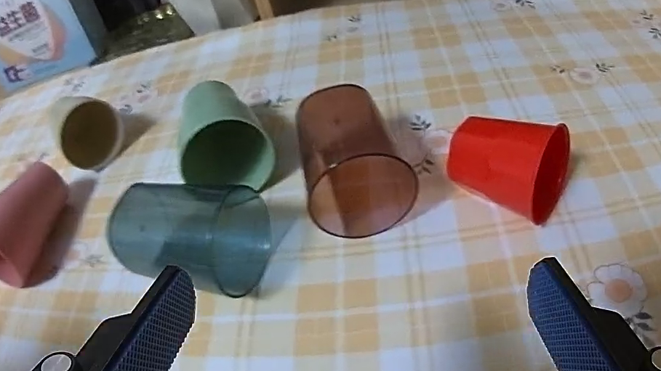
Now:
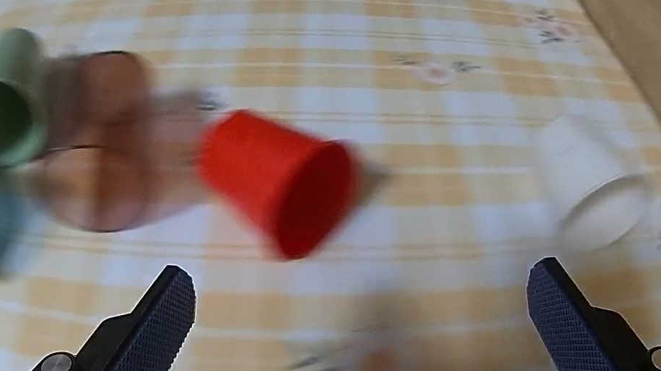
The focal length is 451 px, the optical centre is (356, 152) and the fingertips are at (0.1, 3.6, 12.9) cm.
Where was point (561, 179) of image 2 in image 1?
out of view
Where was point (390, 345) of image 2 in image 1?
[621, 275]
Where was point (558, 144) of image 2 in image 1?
out of view
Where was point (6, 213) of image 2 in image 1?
[266, 235]
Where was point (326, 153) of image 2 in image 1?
[556, 136]
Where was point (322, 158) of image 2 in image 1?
[553, 140]
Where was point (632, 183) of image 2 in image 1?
out of view
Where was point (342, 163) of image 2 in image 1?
[563, 144]
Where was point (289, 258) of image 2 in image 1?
[535, 226]
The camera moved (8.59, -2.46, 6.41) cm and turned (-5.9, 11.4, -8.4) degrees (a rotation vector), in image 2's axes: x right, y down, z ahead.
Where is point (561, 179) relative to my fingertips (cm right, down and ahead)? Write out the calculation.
Same point in image 1: out of view, so can't triangulate
Depth ~ 23.2 cm
Right of the camera ~ 11.4 cm
Down from the camera ~ 1.5 cm
Offset = (right, down, depth) - fingertips = (11.4, 1.5, 23.2) - (0.1, 3.6, 12.9) = (11.3, -2.1, 10.3) cm
Would closing now pinch that exact spot? no
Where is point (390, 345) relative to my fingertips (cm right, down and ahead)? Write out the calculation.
Same point in image 1: (621, 275)
Lens distortion: too large to triangulate
Depth ~ 20.2 cm
Right of the camera ~ 1.6 cm
Down from the camera ~ 9.3 cm
Offset = (right, down, depth) - fingertips = (1.6, 9.3, 20.2) - (0.1, 3.6, 12.9) = (1.5, 5.7, 7.3) cm
Would closing now pinch that exact spot? no
